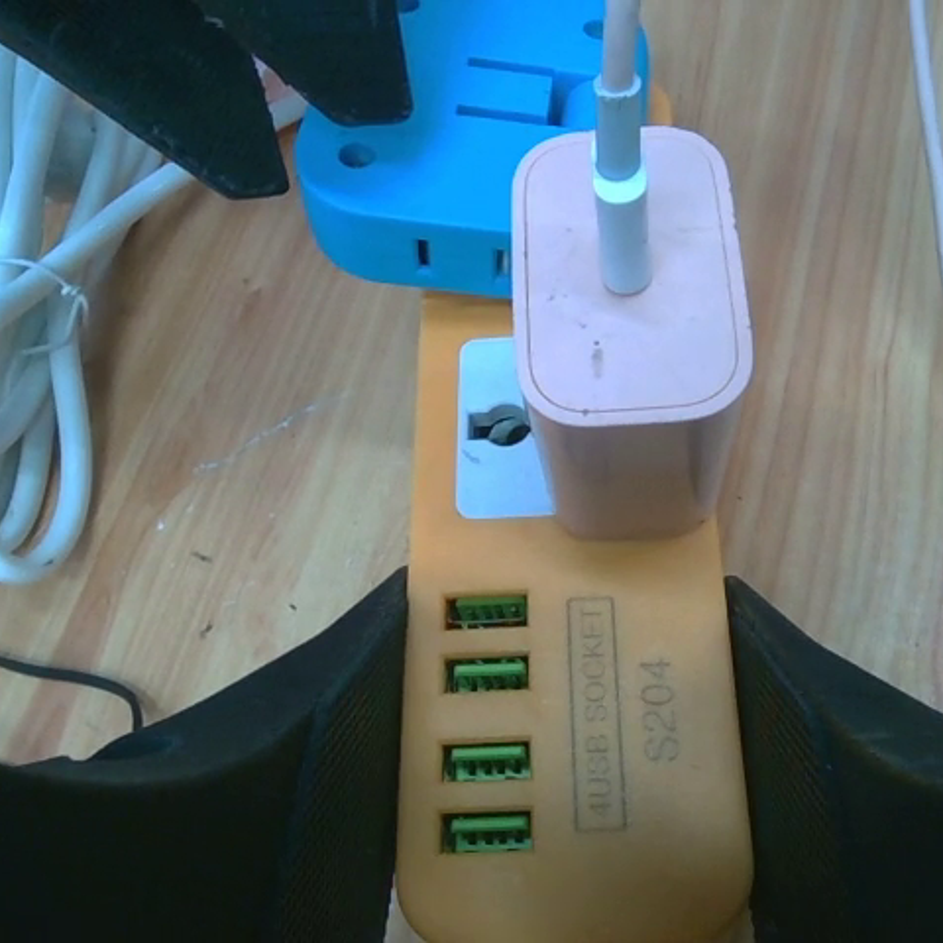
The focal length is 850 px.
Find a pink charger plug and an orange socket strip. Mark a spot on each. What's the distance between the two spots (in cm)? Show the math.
Pink charger plug: pixel (633, 362), depth ≈ 9.5 cm
Orange socket strip: pixel (576, 839), depth ≈ 11.3 cm
Offset across the image ≈ 6.2 cm
Depth offset = 11.3 - 9.5 = 1.8 cm
Straight-line distance = sqrt(offset across the image^2 + depth offset^2) = sqrt(6.2^2 + 1.8^2) = 6.5 cm
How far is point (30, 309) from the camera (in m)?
0.202
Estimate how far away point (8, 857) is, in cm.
4.6
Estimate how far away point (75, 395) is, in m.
0.214
